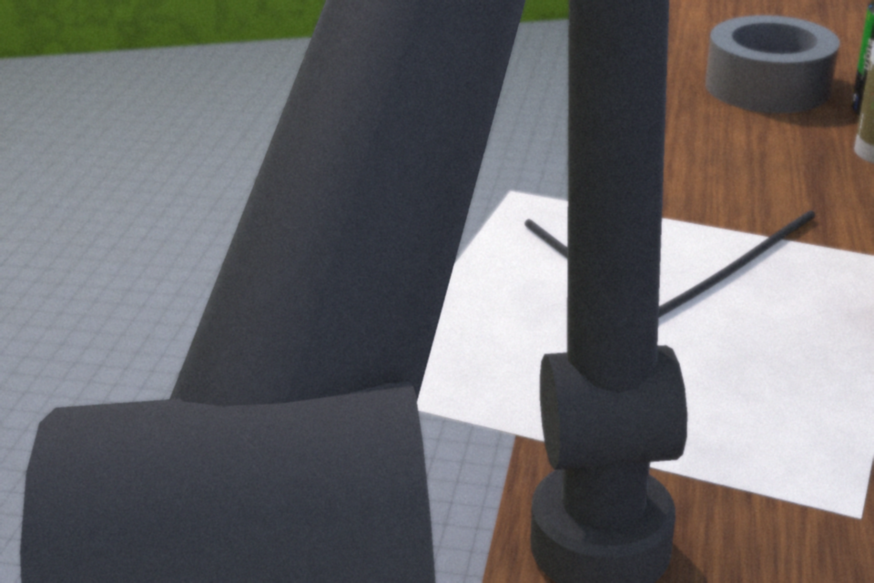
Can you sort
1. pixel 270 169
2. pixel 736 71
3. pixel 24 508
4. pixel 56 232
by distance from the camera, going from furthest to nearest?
pixel 56 232 → pixel 736 71 → pixel 270 169 → pixel 24 508

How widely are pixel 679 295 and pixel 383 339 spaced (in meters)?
0.672

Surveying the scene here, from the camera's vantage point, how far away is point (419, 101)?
251 millimetres

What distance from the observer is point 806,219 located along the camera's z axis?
96.3 centimetres

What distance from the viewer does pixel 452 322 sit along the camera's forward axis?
2.831 feet

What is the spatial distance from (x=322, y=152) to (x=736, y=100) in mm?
960

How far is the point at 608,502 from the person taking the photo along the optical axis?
2.077 feet

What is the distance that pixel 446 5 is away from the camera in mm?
265

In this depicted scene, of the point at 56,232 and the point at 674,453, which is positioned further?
the point at 56,232

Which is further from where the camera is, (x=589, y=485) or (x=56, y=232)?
(x=56, y=232)

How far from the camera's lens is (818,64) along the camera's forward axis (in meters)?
1.119

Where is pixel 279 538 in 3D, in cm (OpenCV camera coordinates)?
(-2.4, 3.7, 19.2)

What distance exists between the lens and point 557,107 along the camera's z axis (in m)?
3.119

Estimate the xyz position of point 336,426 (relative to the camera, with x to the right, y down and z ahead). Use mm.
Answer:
(-16, 22, 204)

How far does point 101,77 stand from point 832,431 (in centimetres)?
285.7

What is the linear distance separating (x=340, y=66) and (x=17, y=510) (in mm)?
1821

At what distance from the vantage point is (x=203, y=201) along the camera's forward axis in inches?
107.94

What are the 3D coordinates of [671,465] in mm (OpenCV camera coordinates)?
(135, 100, 735)

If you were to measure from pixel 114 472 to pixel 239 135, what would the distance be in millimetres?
2877

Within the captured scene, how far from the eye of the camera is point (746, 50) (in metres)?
1.134

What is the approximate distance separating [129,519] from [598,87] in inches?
15.53

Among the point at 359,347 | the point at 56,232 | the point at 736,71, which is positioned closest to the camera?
the point at 359,347
